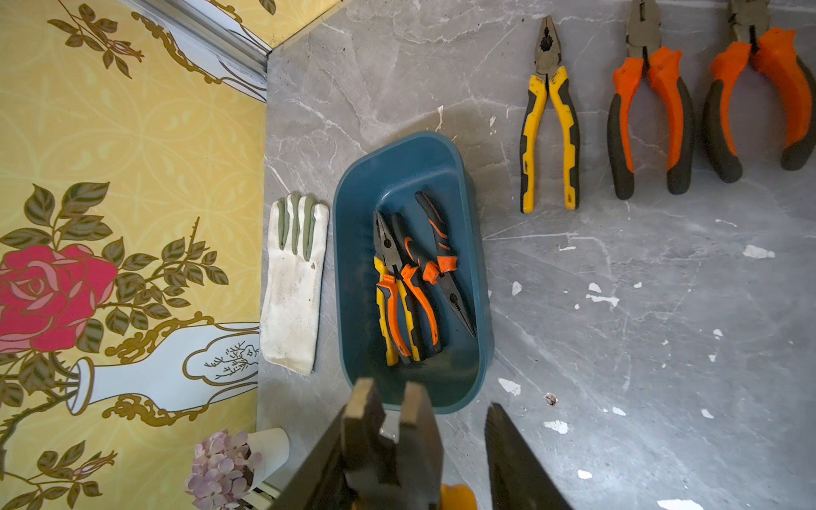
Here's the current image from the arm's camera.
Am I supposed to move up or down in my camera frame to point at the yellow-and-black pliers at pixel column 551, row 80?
up

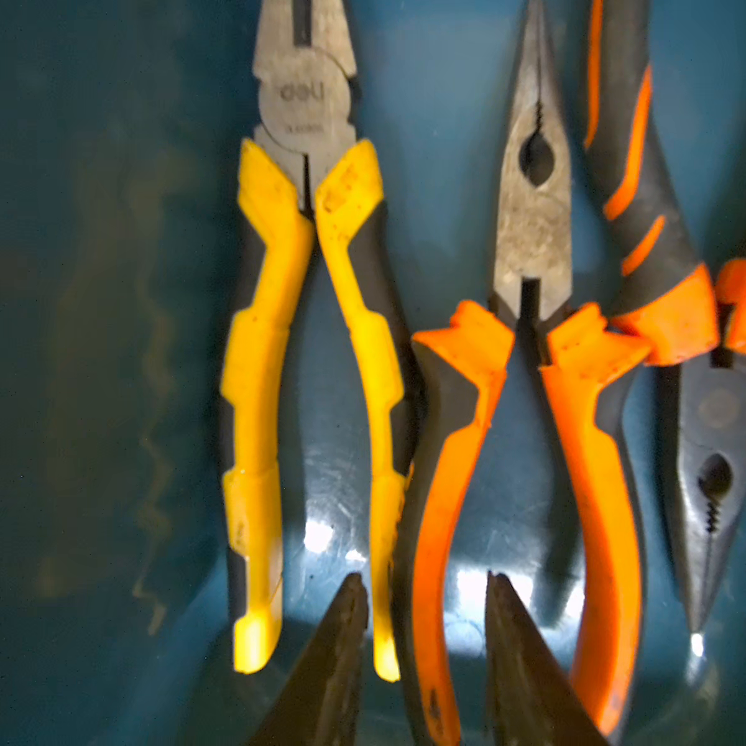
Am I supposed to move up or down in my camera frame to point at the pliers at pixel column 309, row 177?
up

